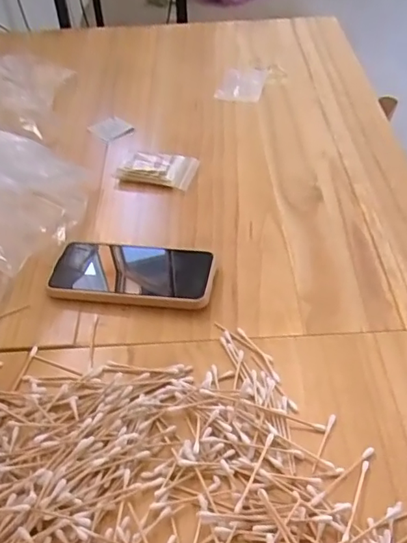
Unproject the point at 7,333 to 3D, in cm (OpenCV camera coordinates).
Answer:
(-19.0, 6.2, 50.4)

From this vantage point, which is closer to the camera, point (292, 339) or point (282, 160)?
point (292, 339)

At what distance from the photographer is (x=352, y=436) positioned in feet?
1.314

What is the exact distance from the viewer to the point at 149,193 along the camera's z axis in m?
0.685

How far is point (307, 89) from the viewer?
0.890 metres

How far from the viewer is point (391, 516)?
334 mm

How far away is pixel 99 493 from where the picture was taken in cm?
36.6

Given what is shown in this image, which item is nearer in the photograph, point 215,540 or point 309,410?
point 215,540

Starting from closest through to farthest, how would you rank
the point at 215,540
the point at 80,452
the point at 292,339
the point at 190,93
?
the point at 215,540 → the point at 80,452 → the point at 292,339 → the point at 190,93

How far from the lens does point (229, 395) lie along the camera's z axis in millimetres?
421

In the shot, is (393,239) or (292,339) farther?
(393,239)

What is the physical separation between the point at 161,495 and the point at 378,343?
243mm

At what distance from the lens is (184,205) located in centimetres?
64.9

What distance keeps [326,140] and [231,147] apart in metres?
0.130

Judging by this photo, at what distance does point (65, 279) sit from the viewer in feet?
2.073

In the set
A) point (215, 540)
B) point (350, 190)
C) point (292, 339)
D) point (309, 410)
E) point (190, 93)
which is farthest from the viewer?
point (190, 93)

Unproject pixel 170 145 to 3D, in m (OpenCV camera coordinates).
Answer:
(-0.047, -0.176, 0.800)

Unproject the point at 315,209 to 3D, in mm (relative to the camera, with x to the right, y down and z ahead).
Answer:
(133, -69, 638)

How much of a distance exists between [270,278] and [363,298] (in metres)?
0.096

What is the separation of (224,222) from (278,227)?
6.2 centimetres

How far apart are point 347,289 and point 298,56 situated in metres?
0.589

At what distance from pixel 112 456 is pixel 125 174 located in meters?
0.409

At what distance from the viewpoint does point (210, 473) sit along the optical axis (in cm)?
37.4
